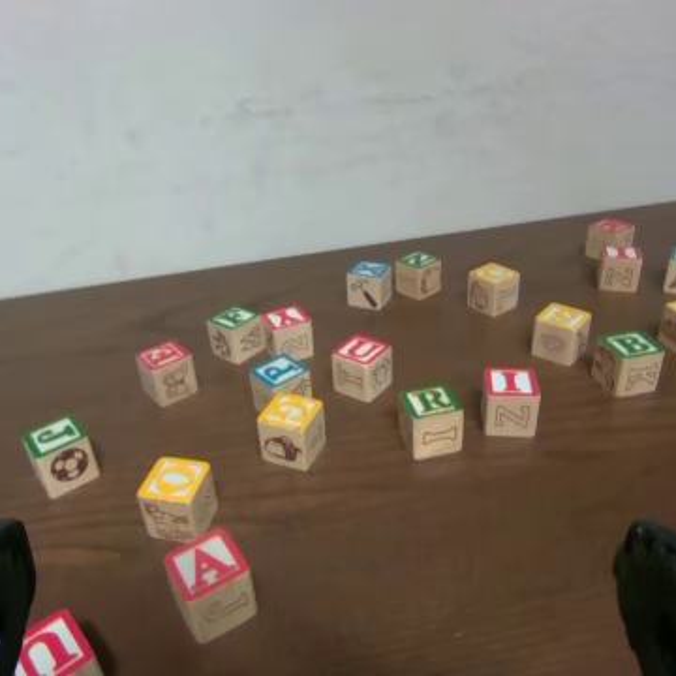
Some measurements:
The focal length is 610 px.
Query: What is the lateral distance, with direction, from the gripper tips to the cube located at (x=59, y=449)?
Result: To line the gripper up with the cube located at (x=59, y=449), it needs to move 145mm left.
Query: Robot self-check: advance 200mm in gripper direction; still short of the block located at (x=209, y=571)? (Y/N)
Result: N
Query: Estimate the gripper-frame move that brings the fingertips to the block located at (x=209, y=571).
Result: In the end effector's own frame, reaching the block located at (x=209, y=571) takes a move of 47mm left, 131mm down and 118mm forward.
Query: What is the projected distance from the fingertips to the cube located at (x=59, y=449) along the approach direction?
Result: Only counting the approach direction, the cube located at (x=59, y=449) is forward of the fingertip plane by 205mm.
